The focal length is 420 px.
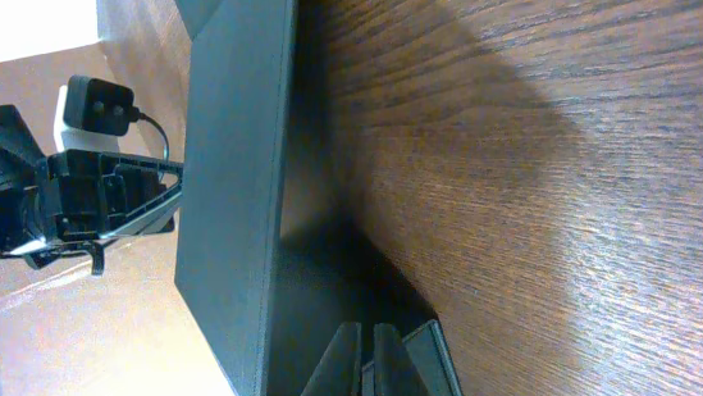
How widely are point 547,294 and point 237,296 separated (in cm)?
11.3

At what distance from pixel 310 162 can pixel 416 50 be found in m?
0.11

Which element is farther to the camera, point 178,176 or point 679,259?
point 178,176

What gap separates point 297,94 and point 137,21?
356 millimetres

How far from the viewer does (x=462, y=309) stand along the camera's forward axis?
0.534 feet

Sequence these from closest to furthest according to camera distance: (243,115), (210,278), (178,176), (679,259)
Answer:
(679,259) < (243,115) < (210,278) < (178,176)

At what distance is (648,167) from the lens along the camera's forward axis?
84 millimetres

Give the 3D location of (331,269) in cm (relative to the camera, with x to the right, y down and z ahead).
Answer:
(-1.1, 4.0, 23.3)

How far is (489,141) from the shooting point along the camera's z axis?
11.6 cm

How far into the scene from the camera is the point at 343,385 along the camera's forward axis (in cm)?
6.5

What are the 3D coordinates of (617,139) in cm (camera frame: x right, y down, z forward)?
(5.7, -1.3, 8.7)

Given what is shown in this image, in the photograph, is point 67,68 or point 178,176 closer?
point 178,176

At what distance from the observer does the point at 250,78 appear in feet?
0.56

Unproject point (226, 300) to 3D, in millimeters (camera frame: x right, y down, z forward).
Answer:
(-53, 44, 180)

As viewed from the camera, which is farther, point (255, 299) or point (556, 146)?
point (255, 299)

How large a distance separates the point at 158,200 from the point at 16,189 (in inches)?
5.28

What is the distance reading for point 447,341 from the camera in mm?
184

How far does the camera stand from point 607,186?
0.09 metres

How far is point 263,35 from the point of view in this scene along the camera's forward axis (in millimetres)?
158

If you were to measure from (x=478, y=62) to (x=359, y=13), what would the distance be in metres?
0.05

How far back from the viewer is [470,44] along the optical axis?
0.355ft

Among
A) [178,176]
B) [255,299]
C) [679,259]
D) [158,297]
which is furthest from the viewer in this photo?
[158,297]

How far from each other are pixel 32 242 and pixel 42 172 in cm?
8.1
